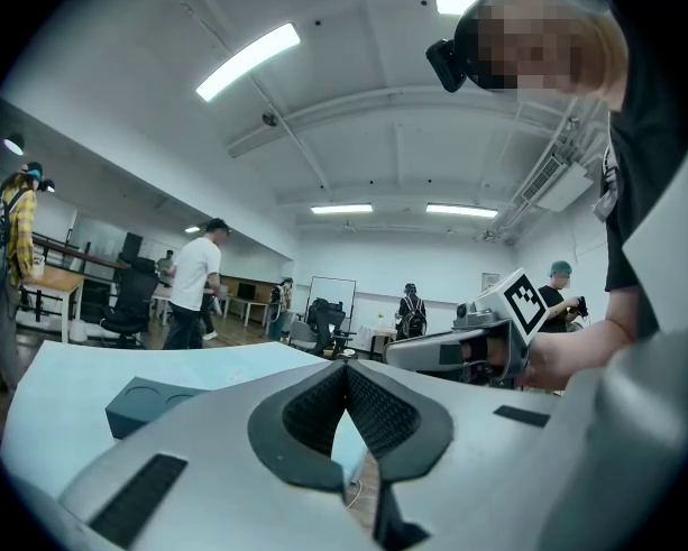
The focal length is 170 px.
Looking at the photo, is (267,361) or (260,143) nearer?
(267,361)

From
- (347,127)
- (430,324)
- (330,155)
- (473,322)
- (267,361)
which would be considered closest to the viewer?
(473,322)

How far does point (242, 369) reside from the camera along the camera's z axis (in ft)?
1.955

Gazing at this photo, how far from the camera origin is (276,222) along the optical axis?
4020 mm

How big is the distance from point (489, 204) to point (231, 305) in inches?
306.74

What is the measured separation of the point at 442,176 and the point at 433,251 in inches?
71.25

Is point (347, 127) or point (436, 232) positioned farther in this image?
point (436, 232)

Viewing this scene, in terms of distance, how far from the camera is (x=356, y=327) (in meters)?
4.056

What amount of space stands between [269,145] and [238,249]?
159.25 inches

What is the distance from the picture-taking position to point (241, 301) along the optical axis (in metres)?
4.327

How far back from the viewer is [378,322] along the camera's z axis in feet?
12.675

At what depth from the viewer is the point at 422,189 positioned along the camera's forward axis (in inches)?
114.43

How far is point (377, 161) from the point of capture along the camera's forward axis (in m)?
2.611

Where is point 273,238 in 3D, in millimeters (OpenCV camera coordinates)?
(-1736, -914, 3951)

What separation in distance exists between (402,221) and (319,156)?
2307mm

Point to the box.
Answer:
(152, 402)

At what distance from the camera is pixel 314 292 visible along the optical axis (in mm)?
4426

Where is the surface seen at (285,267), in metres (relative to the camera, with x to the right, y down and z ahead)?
(-1.678, -0.228, 4.736)
